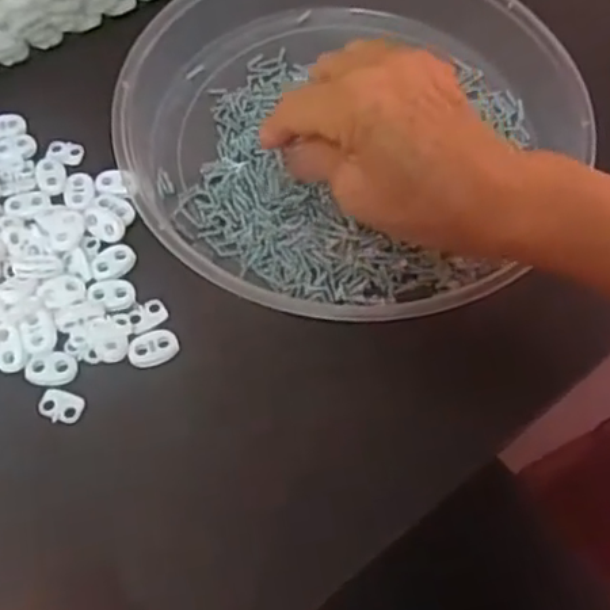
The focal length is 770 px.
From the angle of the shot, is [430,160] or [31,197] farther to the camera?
[31,197]

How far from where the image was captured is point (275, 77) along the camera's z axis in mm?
432

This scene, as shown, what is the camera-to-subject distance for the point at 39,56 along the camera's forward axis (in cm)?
43.9

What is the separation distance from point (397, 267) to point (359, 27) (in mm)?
172

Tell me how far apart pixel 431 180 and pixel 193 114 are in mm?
177

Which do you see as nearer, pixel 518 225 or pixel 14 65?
pixel 518 225

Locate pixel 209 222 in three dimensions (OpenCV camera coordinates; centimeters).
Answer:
(-4.7, -4.1, 38.4)

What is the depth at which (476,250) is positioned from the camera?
0.977 feet

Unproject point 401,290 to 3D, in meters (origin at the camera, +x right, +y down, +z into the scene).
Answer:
(0.047, -0.007, 0.372)

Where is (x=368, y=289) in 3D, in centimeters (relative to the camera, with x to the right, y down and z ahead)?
(3.0, -0.8, 36.9)

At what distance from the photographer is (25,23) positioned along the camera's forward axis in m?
0.411

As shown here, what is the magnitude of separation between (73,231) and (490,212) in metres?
0.197

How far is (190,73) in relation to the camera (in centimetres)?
43.3

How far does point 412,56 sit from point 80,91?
210mm

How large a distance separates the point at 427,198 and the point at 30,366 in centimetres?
18.8

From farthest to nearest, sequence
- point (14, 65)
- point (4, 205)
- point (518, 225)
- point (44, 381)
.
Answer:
1. point (14, 65)
2. point (4, 205)
3. point (44, 381)
4. point (518, 225)

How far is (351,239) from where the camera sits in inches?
14.92

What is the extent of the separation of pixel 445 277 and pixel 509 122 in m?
0.111

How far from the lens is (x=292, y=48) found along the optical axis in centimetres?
44.9

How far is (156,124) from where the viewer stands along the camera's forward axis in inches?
16.31

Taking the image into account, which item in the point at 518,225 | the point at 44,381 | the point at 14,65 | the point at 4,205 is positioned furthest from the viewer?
the point at 14,65

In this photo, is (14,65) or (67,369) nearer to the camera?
(67,369)

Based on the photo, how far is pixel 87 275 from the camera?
1.208 ft
